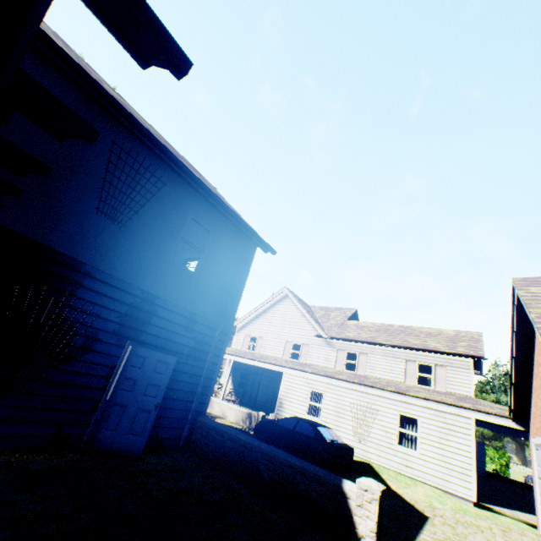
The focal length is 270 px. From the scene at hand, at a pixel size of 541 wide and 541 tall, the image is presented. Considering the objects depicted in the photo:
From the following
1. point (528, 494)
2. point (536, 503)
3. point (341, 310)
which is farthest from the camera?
point (341, 310)

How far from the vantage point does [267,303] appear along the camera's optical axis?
28.2m

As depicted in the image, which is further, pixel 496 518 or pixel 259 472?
pixel 496 518

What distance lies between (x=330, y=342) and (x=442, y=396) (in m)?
8.96

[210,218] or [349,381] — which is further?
[349,381]

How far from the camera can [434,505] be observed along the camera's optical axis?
10.7 metres

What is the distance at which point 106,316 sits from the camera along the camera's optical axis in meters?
6.02

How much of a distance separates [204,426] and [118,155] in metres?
7.43

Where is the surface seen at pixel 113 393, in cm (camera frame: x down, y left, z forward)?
(277, 354, 610)

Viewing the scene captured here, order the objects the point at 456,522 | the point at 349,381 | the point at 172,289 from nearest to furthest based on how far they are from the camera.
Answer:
1. the point at 172,289
2. the point at 456,522
3. the point at 349,381

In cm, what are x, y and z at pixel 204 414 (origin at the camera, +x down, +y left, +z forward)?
(434, 197, 815)

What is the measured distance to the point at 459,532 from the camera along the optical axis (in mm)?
8188

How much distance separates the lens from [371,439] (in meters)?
13.8

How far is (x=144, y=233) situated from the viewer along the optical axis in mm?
6777

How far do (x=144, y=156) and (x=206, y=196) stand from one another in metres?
1.95

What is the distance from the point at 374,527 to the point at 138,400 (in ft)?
17.4

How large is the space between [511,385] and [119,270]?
14868 mm

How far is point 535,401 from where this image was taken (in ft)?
31.8

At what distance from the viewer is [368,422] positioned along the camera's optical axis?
46.8 feet

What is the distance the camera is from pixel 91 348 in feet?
19.0

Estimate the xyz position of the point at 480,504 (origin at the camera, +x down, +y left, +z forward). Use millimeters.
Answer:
(9815, -8821, 11359)

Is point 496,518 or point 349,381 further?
point 349,381

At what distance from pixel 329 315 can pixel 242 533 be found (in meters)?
23.9
